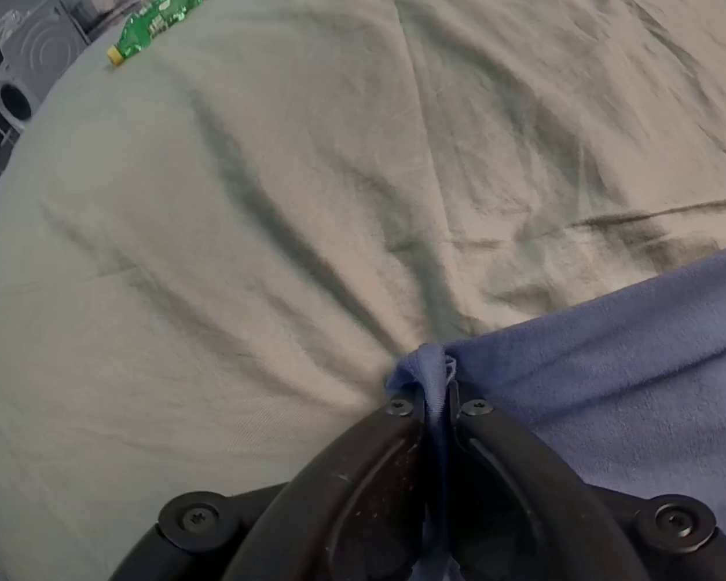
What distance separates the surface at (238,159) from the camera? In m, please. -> 0.14m
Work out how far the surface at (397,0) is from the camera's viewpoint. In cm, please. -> 17cm
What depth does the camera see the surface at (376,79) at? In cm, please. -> 14cm
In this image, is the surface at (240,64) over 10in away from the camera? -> no
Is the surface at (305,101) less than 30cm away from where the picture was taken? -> yes
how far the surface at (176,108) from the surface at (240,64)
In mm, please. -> 53mm
